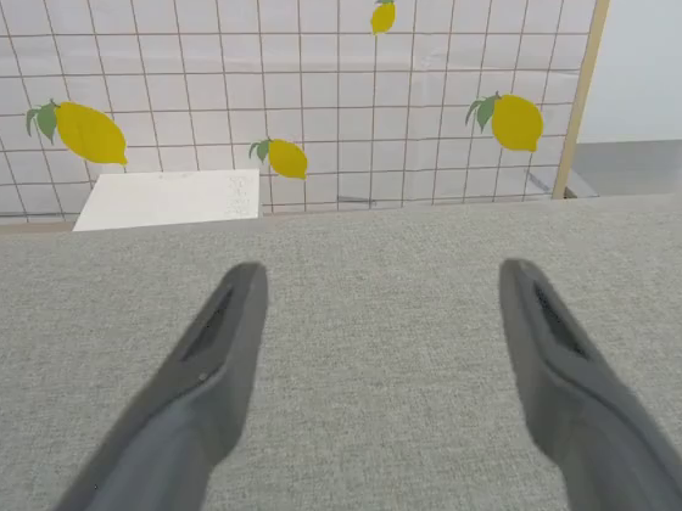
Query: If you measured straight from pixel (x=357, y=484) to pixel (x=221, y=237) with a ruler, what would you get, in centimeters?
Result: 17.3 cm
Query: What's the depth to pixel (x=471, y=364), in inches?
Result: 9.3 in
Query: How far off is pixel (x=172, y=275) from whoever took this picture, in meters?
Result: 0.291 m
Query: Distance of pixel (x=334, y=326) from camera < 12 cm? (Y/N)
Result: N
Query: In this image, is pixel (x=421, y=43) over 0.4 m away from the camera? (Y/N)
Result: Y
